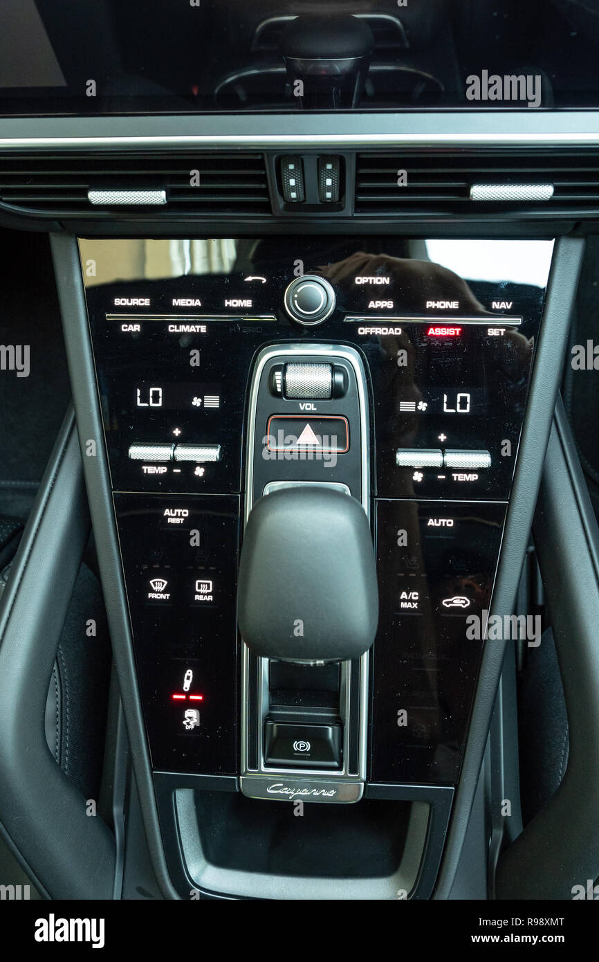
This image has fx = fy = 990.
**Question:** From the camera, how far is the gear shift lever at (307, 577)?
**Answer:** 50.9 cm.

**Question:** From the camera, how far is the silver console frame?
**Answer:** 63.1 cm.

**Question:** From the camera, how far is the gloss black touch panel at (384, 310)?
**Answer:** 58.5 cm.

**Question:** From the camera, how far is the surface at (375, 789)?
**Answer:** 63.5 cm.

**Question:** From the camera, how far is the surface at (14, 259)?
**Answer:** 89.5 cm.

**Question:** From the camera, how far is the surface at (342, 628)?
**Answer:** 51.4 cm.

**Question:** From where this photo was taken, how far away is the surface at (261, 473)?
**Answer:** 60.9 cm.

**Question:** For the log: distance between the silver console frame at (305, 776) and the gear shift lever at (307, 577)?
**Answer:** 18.4 cm.

